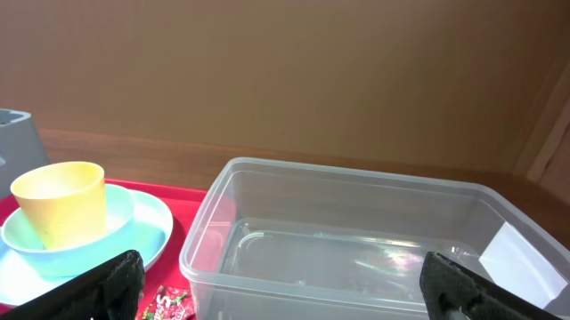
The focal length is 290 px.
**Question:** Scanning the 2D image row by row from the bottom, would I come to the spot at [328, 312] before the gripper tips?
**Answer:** Yes.

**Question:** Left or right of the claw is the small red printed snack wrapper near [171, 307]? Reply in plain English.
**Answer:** Relative to the gripper, the small red printed snack wrapper near [171, 307] is on the left.

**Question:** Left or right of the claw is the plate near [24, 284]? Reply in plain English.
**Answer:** Relative to the gripper, the plate near [24, 284] is on the left.

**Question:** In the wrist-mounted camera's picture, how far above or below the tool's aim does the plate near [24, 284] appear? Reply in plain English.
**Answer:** Seen from the wrist camera, the plate near [24, 284] sits off the gripper axis vertically, at 0.155m down.

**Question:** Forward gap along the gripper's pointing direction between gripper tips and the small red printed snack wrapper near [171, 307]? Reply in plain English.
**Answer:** The forward distance from the fingertips along the approach axis to the small red printed snack wrapper near [171, 307] is 0.109m.

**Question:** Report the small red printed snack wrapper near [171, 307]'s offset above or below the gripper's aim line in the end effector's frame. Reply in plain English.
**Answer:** For the arm to point straight at the small red printed snack wrapper near [171, 307], its up/down shift in gripper coordinates is 0.161m down.

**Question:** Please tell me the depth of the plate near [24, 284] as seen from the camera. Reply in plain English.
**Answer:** The distance between the lens and the plate near [24, 284] is 0.278m.

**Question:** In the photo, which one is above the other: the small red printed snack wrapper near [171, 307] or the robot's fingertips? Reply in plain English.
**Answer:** The robot's fingertips appear above the small red printed snack wrapper near [171, 307] in the photo.

